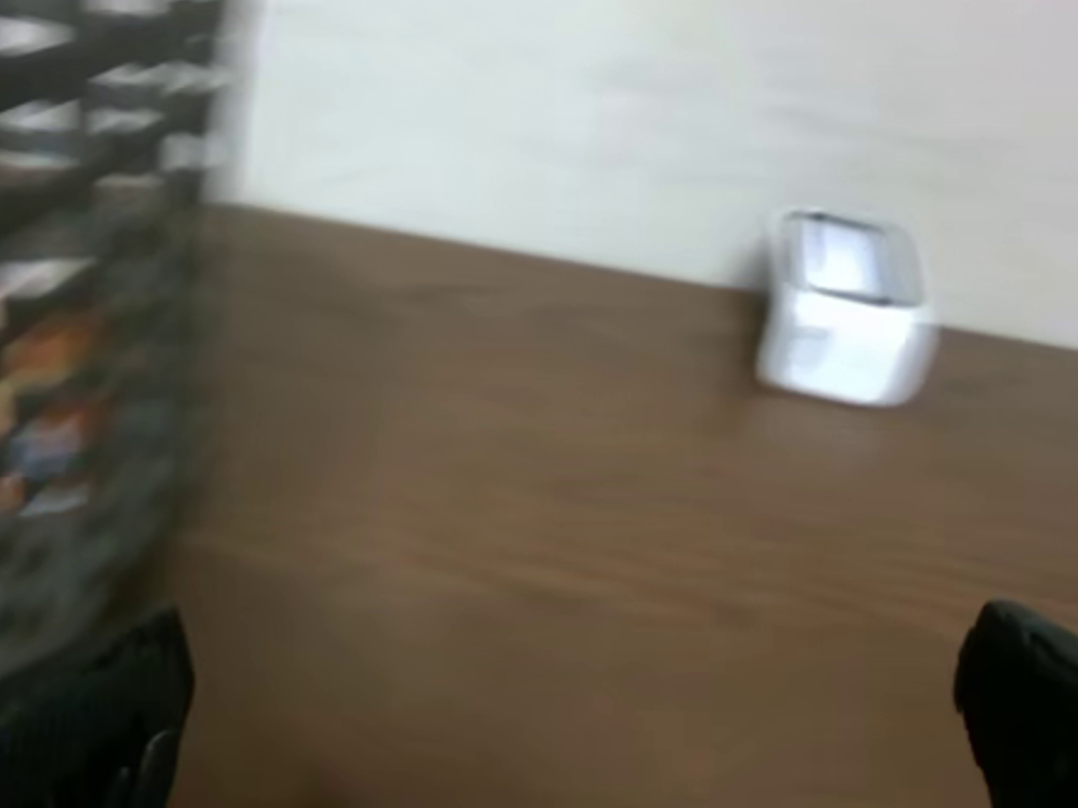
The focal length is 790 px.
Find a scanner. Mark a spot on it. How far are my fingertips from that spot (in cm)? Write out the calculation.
Where the fingertips would meet: at (553, 650), depth ≈ 9.5 cm
Scanner: at (845, 307), depth ≈ 48.5 cm
Forward = object depth - fingertip depth = 48.5 - 9.5 = 39.0 cm
Right of the fingertips ≈ 17.5 cm
Down from the fingertips ≈ -7.2 cm
Straight-line distance = sqrt(forward^2 + right^2 + down^2) = sqrt(39.0^2 + 17.5^2 + (-7.2)^2) = 43.3 cm
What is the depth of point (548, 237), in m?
0.608
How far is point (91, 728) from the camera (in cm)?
7.8
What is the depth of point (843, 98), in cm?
56.7
